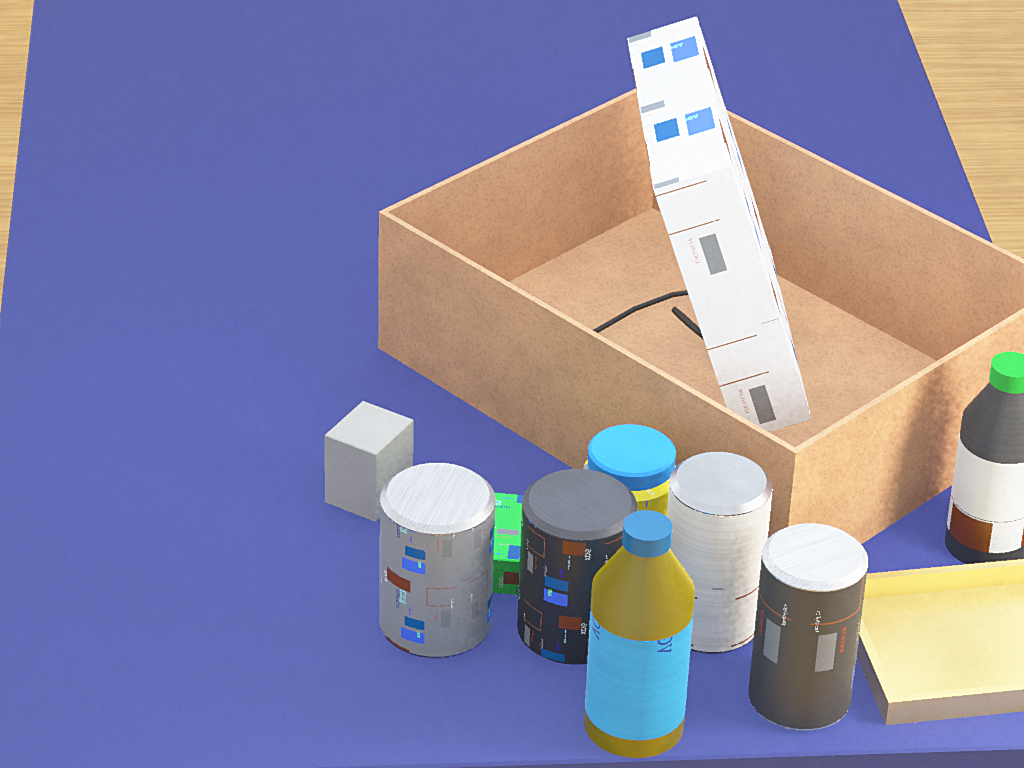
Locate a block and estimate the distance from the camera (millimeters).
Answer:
[366, 457], 2042 millimeters

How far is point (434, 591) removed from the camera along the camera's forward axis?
1.916 metres

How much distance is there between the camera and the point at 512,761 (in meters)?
1.875

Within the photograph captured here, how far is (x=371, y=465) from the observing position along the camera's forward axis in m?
2.043

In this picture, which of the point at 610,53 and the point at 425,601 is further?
the point at 610,53

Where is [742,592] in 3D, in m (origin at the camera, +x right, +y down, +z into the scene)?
(0.149, 0.135, 1.937)

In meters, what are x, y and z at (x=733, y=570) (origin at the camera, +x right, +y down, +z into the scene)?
(0.142, 0.120, 1.922)

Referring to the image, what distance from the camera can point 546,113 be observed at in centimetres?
253.9

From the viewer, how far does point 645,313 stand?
228.8 centimetres

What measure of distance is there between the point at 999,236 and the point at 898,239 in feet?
4.468

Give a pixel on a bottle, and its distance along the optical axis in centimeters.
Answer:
(990, 470), 200.1 centimeters

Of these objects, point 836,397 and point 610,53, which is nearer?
point 836,397

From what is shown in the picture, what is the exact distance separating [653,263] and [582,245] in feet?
0.197

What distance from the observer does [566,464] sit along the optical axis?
2131 mm

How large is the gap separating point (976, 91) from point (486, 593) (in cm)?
205.8

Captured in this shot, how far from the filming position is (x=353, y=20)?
266.4cm

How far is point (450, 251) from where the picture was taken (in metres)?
2.134

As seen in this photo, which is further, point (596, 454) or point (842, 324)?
point (842, 324)

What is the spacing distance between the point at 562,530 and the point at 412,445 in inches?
8.74
